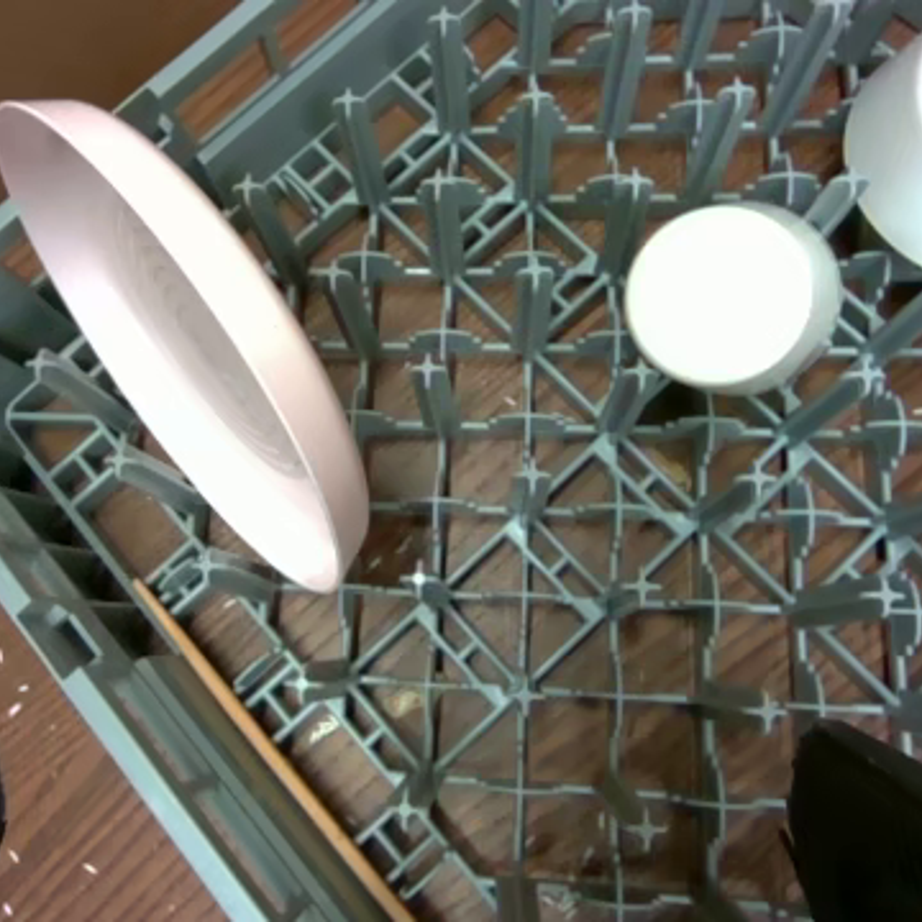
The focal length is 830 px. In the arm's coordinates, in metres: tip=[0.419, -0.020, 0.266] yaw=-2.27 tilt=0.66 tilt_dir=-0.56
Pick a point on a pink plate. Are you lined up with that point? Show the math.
Pink plate: at (183, 323)
Spot straight below the gripper: (462, 678)
Error right in the picture ≈ -0.100 m
Error up in the picture ≈ 0.130 m
Picture right, in the arm's axes = (cos(yaw), sin(yaw)) = (cos(-2.27), sin(-2.27)) = (-0.644, -0.765)
Picture up, in the arm's axes = (-sin(yaw), cos(yaw)) = (0.765, -0.644)
Move = error right × picture right + error up × picture up = -0.100 × (-0.644, -0.765) + 0.130 × (0.765, -0.644) = (0.164, -0.007) m
Goal = tip + move = (0.419, -0.020) + (0.164, -0.007) = (0.583, -0.027) m
Distance to move = √(0.164² + (-0.007)²) = 0.164 m
Lined up (within 0.02 m)? 0.164 ≥ 0.02, so no
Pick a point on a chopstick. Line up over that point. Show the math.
Chopstick: at (262, 744)
Spot straight below the gripper: (462, 678)
Error right in the picture ≈ -0.082 m
Error up in the picture ≈ -0.027 m
Picture right, in the arm's axes = (cos(yaw), sin(yaw)) = (cos(-2.27), sin(-2.27)) = (-0.644, -0.765)
Picture up, in the arm's axes = (-sin(yaw), cos(yaw)) = (0.765, -0.644)
Move = error right × picture right + error up × picture up = -0.082 × (-0.644, -0.765) + (-0.027) × (0.765, -0.644) = (0.032, 0.080) m
Goal = tip + move = (0.419, -0.020) + (0.032, 0.080) = (0.451, 0.060) m
Distance to move = √(0.032² + 0.080²) = 0.086 m
Lined up already (within 0.02 m)? 0.086 ≥ 0.02, so no
